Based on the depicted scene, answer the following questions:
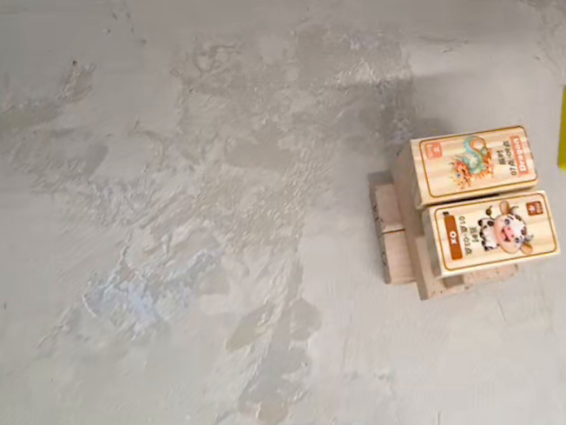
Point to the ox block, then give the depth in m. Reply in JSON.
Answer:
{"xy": [492, 232], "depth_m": 0.261}

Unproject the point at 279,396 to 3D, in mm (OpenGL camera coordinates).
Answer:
(2, -84, -318)

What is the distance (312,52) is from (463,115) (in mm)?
102

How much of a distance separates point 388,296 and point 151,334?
0.403 feet

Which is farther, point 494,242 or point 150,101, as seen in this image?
point 150,101

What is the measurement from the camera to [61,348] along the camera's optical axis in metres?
0.321

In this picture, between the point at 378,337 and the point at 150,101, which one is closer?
the point at 378,337

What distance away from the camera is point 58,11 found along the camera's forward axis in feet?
1.163

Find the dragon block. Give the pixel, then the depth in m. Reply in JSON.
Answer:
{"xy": [470, 162], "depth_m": 0.267}

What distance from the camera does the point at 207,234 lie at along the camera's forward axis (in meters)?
0.332

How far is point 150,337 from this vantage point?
323mm

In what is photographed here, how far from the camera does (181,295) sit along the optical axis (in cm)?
32.6

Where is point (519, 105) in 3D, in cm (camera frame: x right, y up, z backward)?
(15.2, 6.4, -35.1)

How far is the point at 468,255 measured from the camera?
0.849ft

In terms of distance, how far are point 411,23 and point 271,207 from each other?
0.470 ft

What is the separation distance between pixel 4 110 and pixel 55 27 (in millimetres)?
52

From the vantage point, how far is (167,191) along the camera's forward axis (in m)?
0.336

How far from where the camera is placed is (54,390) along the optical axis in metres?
0.318
